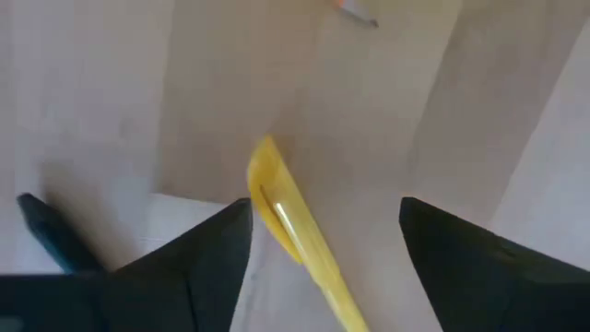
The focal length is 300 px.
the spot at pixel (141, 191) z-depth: 10.7 cm
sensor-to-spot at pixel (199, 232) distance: 7.5 cm
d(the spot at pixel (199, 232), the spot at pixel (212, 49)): 5.9 cm
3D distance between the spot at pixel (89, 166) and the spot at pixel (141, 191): 1.9 cm
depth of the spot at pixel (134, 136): 10.1 cm
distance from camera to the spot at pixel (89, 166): 10.3 cm
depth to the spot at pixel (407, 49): 10.4 cm
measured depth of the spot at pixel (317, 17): 9.8 cm
